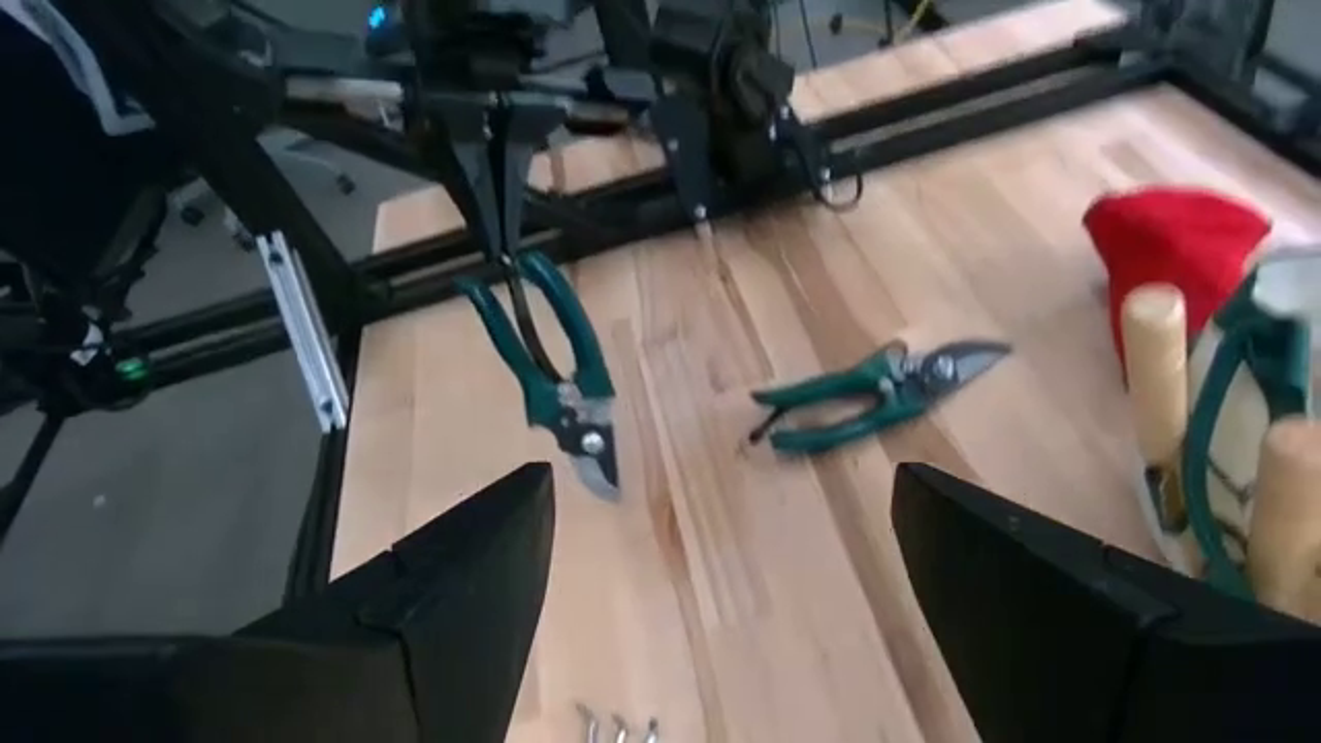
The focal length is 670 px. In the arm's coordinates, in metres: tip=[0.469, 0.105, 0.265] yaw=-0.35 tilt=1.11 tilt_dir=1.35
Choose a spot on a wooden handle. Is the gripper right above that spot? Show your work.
Wooden handle: at (1152, 329)
Going straight down, the gripper lands: below the picture
Gap right in the picture ≈ 0.124 m
Gap up in the picture ≈ 0.093 m
Picture right, in the arm's axes = (cos(yaw), sin(yaw)) = (cos(-0.35), sin(-0.35)) = (0.939, -0.343)
Picture up, in the arm's axes = (-sin(yaw), cos(yaw)) = (0.343, 0.939)
Move = gap right × picture right + gap up × picture up = 0.124 × (0.939, -0.343) + 0.093 × (0.343, 0.939) = (0.148, 0.045) m
Target = tip + move = (0.469, 0.105) + (0.148, 0.045) = (0.617, 0.150) m
Length of the move = √(0.148² + 0.045²) = 0.155 m
Lined up (within 0.02 m)? 0.155 ≥ 0.02, so no
